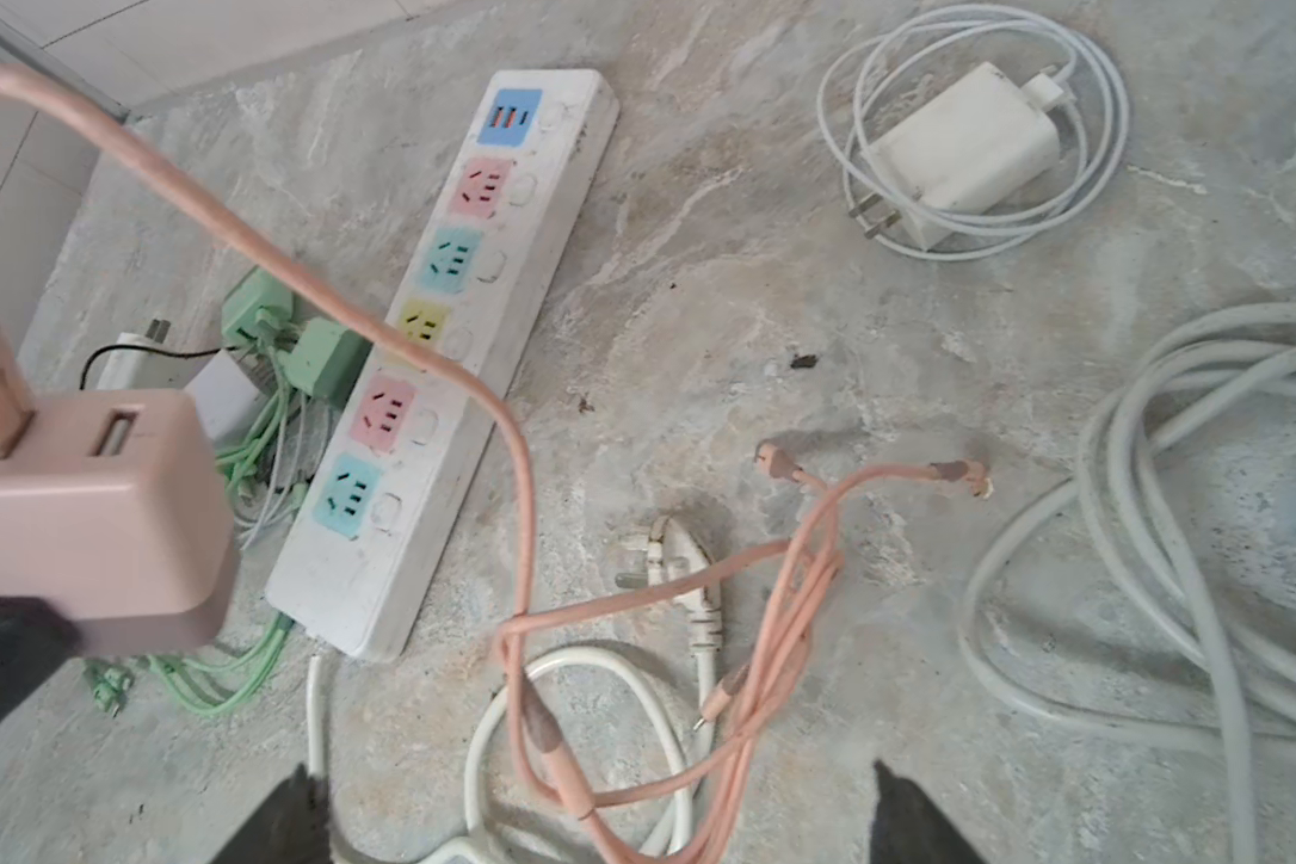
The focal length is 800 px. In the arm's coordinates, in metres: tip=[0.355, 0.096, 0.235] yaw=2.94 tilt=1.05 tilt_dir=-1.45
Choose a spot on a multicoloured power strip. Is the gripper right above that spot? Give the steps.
Multicoloured power strip: pixel (469, 327)
Where the gripper would land: (906, 832)
Error right in the image ≈ -0.166 m
Error up in the image ≈ 0.210 m
Image right, in the arm's axes = (cos(yaw), sin(yaw)) = (cos(2.94), sin(2.94)) = (-0.980, 0.200)
Image up, in the arm's axes = (-sin(yaw), cos(yaw)) = (-0.200, -0.980)
Move = error right * image right + error up * image up = -0.166 * (-0.980, 0.200) + 0.210 * (-0.200, -0.980) = (0.121, -0.239) m
Goal = tip + move = (0.355, 0.096) + (0.121, -0.239) = (0.476, -0.143) m
Distance to move = sqrt(0.121^2 + (-0.239)^2) = 0.268 m
Lined up (within 0.02 m)? 0.268 >= 0.02, so no
